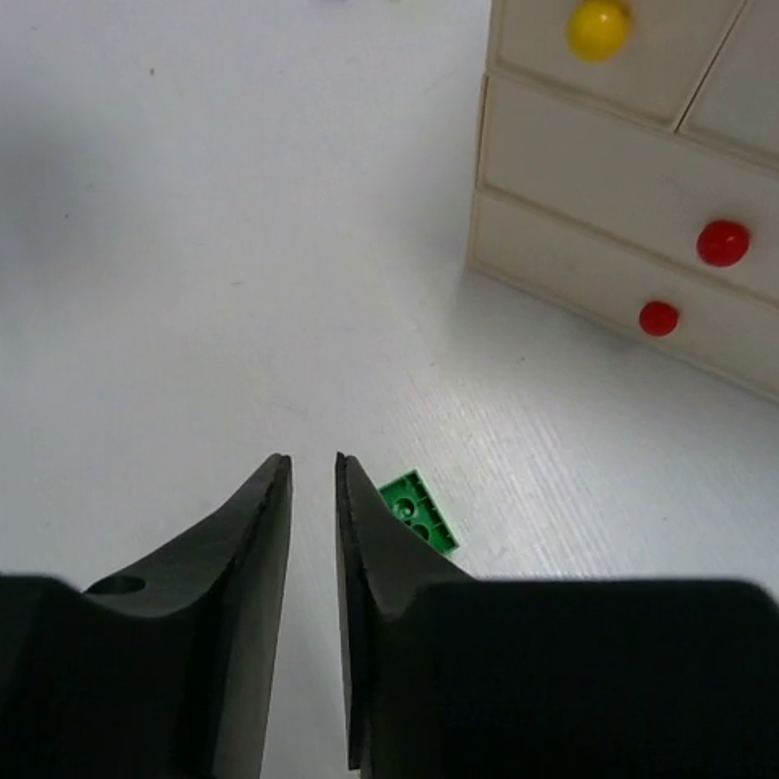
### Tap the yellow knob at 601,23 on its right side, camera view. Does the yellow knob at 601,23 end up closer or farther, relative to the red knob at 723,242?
Farther

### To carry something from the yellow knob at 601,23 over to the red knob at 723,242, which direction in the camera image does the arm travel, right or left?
Right

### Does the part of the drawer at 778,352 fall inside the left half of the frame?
No

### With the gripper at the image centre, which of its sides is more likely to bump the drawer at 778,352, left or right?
Right

